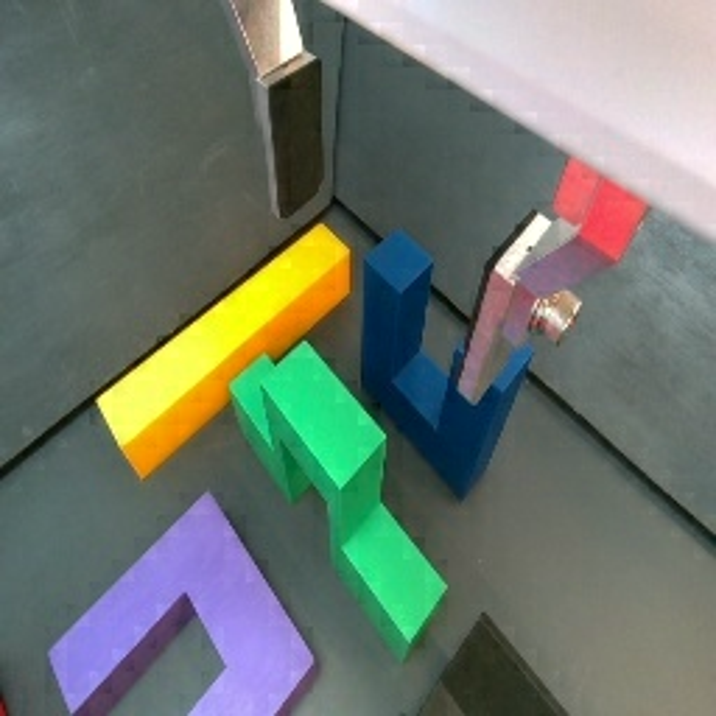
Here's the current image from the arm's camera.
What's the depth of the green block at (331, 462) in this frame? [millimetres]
201 mm
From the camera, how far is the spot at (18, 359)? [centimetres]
30.0 cm
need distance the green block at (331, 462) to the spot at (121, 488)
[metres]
0.182 m
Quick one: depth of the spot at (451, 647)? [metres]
0.256 m
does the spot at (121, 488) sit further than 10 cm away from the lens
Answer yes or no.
yes
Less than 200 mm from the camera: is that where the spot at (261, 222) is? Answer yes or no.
no
